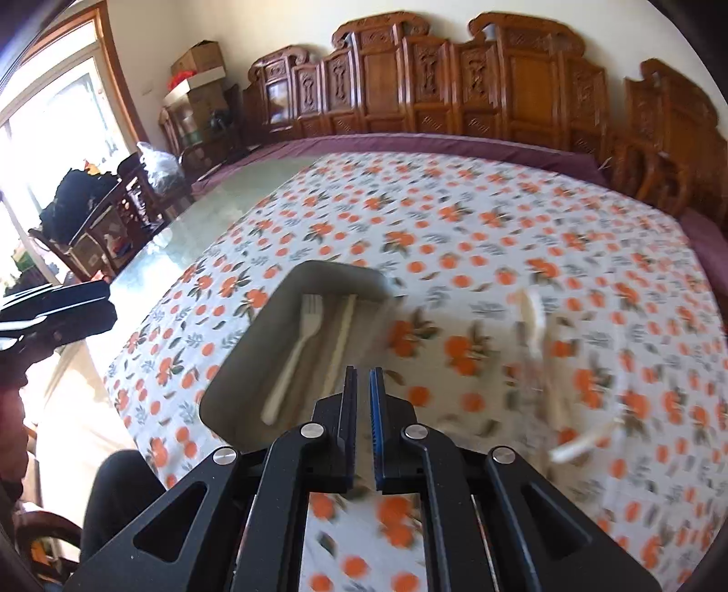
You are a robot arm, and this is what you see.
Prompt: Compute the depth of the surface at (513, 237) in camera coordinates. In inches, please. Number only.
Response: 14.0

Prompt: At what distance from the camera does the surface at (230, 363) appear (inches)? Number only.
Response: 9.6

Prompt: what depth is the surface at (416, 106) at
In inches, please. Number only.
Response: 41.2

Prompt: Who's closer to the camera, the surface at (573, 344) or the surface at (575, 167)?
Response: surface at (573, 344)

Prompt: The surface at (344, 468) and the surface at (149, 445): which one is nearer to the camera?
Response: surface at (344, 468)

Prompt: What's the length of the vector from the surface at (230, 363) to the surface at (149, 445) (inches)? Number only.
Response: 7.2

